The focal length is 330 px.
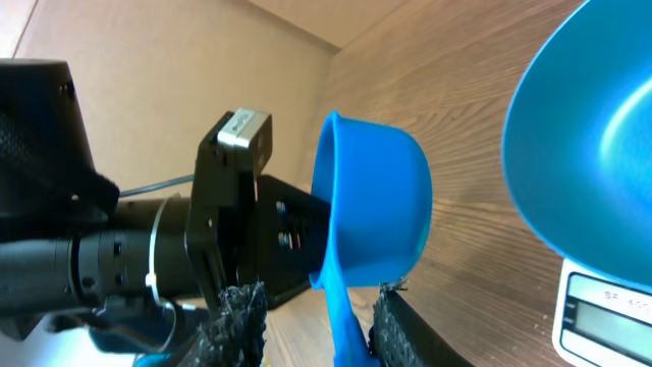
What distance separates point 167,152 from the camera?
72.7 centimetres

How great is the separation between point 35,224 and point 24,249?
12 mm

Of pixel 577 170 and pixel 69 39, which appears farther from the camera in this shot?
pixel 69 39

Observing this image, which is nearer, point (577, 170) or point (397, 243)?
point (397, 243)

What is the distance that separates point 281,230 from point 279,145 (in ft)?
2.240

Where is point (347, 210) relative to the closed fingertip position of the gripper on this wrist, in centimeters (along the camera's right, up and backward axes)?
(1.0, 2.3, -3.6)

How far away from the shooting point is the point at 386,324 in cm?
7.9

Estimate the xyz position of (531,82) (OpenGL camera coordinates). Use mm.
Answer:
(135, 64, -213)

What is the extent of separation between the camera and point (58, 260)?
0.145 meters

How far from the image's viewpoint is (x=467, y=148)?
38.1 cm

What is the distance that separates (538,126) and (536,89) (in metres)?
0.025

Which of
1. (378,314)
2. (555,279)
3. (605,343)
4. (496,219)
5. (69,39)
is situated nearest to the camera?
(378,314)

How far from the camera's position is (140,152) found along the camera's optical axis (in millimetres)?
706

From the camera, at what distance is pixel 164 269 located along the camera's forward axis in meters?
0.152

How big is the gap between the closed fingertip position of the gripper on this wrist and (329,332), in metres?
0.491

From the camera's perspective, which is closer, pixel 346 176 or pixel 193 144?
pixel 346 176

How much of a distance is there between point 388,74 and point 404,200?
20.00 inches

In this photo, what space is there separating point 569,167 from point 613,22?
0.287 ft

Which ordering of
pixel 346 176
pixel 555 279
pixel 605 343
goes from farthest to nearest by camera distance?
pixel 555 279 → pixel 605 343 → pixel 346 176

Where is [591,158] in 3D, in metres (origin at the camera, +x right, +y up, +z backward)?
(0.176, 0.015, -0.215)

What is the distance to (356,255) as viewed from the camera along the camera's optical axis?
13.5cm

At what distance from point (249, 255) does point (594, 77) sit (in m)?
0.240

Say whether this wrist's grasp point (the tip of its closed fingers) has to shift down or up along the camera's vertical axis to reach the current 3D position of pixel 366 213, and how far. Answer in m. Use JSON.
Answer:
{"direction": "up", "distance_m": 0.022}

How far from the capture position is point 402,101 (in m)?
0.530

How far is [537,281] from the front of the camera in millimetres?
270

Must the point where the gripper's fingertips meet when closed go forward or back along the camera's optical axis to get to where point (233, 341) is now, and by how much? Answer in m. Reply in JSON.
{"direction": "back", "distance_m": 0.033}

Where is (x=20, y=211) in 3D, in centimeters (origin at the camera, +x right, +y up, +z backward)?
(-12.7, -1.3, -13.7)
